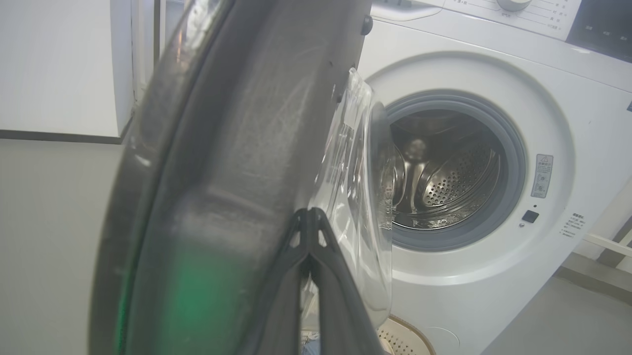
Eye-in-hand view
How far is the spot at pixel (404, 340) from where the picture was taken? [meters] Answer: Maybe 0.535 m.
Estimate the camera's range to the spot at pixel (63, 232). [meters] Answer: Roughly 0.675 m.
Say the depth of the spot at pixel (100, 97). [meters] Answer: 1.193 m.
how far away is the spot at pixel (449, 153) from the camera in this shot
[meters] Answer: Roughly 0.472 m from the viewpoint.
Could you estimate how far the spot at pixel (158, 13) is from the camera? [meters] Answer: I'd estimate 1.304 m.
